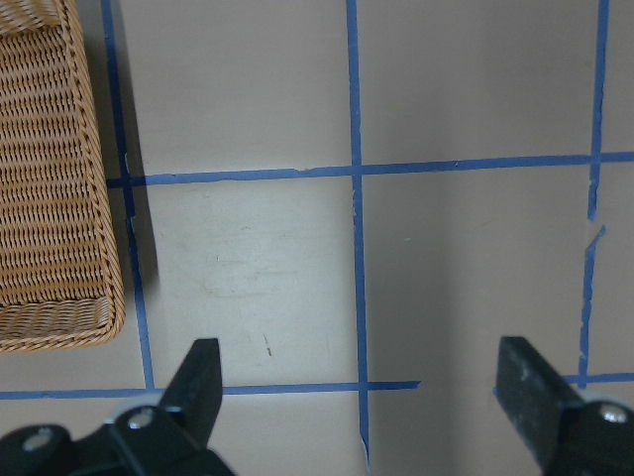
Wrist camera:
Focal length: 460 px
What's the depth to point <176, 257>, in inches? approx. 19.2 inches
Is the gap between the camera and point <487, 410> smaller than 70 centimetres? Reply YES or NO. YES
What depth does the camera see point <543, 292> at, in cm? approx. 48.3 centimetres
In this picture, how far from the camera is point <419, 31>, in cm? approx. 44.1 centimetres
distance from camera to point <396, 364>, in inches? approx. 19.8 inches
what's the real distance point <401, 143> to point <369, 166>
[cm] approx. 3.8 centimetres
